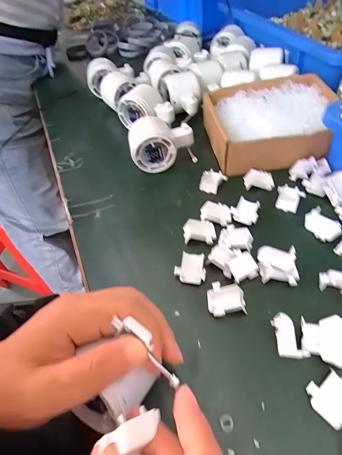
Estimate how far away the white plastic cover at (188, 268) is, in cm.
27.4
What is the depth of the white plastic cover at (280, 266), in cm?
26.9
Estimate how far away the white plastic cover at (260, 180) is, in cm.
34.7
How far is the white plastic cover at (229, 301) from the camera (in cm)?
25.4
